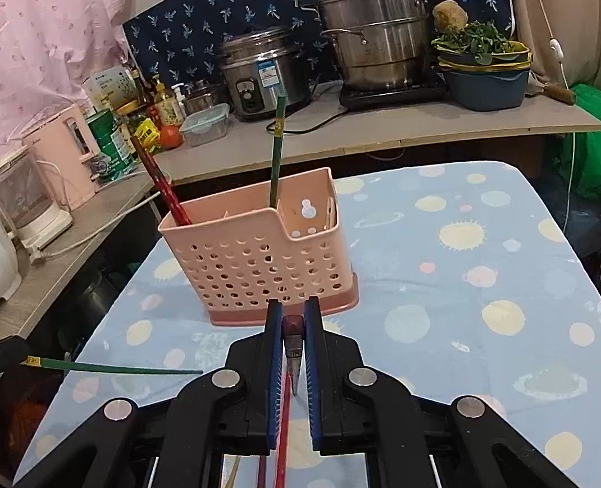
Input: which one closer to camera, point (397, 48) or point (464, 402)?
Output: Measured from the camera, the closer of point (397, 48) and point (464, 402) is point (464, 402).
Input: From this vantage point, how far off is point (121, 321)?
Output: The range from the camera to point (121, 321) is 47.2 cm.
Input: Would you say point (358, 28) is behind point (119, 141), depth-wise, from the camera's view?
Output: No.
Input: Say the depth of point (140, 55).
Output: From the lens, point (140, 55) is about 117.6 cm away.
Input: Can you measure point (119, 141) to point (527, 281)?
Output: Going straight from point (119, 141) to point (527, 281) covers 103.3 cm.
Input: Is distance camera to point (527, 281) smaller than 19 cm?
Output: No.
